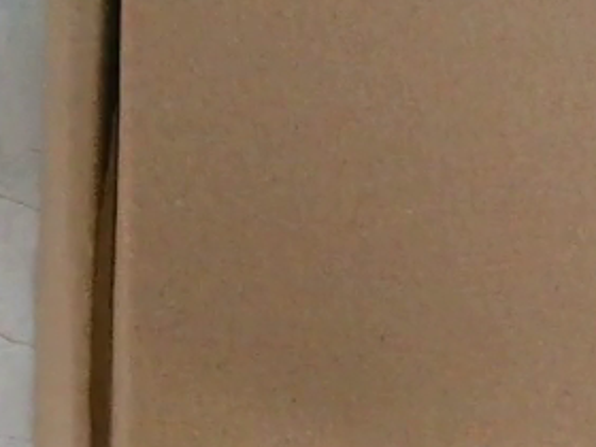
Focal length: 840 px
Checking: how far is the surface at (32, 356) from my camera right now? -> approximately 152 millimetres
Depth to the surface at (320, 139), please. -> approximately 114 millimetres
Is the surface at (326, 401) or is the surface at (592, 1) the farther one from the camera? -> the surface at (592, 1)
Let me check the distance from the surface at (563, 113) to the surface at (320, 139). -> approximately 40 millimetres
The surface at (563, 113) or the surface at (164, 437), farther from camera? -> the surface at (563, 113)
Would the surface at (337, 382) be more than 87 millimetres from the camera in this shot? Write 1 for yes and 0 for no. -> 1
